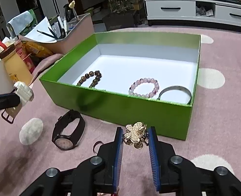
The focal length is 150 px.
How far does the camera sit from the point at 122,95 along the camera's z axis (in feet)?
0.59

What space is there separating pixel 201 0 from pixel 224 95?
64.54 inches

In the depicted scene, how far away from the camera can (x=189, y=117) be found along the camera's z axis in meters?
0.15

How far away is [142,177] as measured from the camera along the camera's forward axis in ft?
0.56

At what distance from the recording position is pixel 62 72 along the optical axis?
1.049ft

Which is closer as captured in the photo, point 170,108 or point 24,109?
point 170,108

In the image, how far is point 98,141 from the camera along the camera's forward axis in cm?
22.4

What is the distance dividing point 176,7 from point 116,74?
1.60m

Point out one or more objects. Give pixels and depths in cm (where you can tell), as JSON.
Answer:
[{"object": "silver bangle", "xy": [175, 94]}, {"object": "gold flower-shaped brooch", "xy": [135, 133], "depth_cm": 12.1}, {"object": "pale pink bead bracelet", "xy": [144, 86]}, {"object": "brown bead bracelet", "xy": [89, 78]}, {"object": "green box", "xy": [114, 105], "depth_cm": 20.3}, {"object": "black watch", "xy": [68, 129]}]

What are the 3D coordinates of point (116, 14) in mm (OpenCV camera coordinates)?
(-74, -1032, 1681)

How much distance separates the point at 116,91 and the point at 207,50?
27.3 centimetres

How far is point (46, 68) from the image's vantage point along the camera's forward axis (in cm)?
47.0

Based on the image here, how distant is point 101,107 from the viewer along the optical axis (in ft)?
0.73

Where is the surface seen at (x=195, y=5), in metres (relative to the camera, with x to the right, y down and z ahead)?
(0.824, -1.056, 1.310)

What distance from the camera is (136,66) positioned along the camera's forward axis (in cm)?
34.7

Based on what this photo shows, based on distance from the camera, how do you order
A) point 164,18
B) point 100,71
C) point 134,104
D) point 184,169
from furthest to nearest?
point 164,18
point 100,71
point 134,104
point 184,169

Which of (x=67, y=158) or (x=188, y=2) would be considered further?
(x=188, y=2)

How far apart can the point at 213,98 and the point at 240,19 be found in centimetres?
176.9
